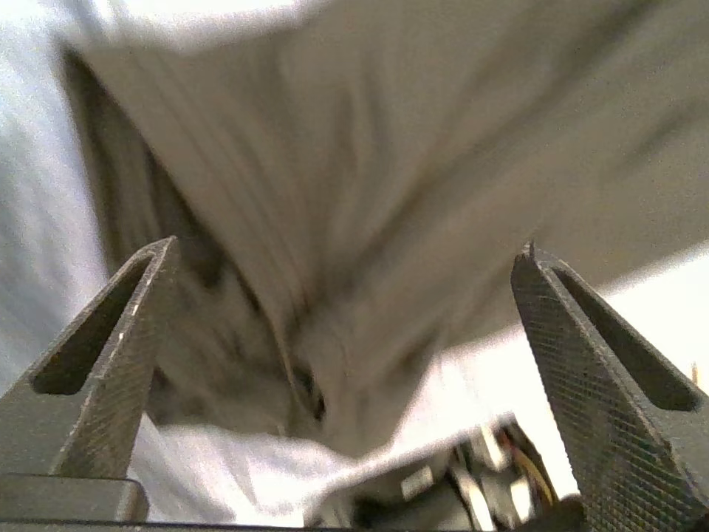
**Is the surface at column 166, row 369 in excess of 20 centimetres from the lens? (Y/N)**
N

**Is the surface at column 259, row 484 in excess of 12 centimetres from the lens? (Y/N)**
Y

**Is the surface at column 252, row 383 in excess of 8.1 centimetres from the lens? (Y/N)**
Y

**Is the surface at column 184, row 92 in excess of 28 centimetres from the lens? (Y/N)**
N

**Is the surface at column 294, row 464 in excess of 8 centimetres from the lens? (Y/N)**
Y

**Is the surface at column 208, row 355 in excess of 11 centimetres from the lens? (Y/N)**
Y

